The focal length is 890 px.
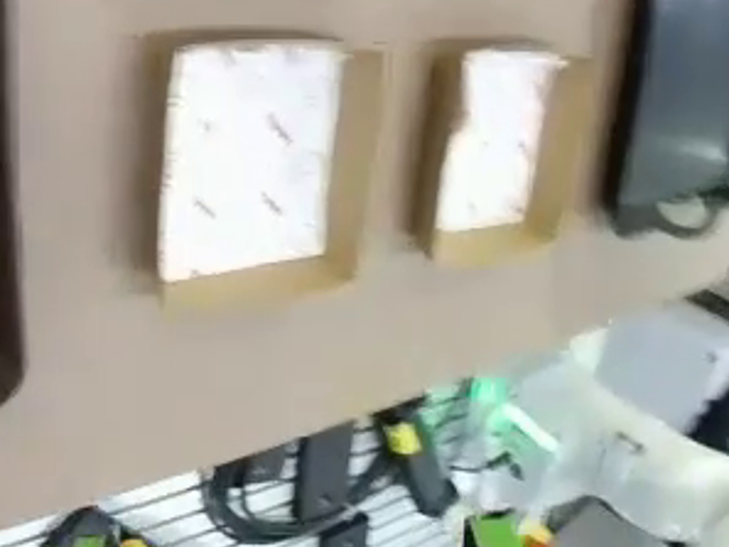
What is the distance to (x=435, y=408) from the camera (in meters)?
0.908

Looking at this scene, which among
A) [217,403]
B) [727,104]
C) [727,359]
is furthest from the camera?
[727,359]

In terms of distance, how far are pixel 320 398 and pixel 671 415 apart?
1.937m

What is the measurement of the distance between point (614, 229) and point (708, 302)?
183.1 centimetres

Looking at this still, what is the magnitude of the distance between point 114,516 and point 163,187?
0.375 m

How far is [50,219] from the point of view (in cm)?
41.8

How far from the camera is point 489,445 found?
3.280ft

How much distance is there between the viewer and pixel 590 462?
0.950 metres

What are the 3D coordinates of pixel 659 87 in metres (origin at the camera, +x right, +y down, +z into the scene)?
(0.247, -0.155, 0.703)

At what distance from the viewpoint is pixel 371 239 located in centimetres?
56.7

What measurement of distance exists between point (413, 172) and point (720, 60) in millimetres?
376

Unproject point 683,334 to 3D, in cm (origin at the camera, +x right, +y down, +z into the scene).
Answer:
(85.3, 16.0, 226.5)

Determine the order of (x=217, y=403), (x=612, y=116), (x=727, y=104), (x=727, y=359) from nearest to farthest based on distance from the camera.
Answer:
(x=217, y=403) → (x=612, y=116) → (x=727, y=104) → (x=727, y=359)

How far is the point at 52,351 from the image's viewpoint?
44.9 cm

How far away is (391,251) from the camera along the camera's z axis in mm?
583

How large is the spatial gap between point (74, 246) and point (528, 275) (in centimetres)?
37.9

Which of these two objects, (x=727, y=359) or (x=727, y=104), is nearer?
(x=727, y=104)

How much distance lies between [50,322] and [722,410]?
2.264 m

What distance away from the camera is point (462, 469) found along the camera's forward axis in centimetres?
97.3

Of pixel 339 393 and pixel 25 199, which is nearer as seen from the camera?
pixel 25 199

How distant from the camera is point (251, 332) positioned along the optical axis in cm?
53.4

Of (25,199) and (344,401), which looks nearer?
(25,199)

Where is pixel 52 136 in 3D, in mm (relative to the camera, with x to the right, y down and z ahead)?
(-148, -66, 402)
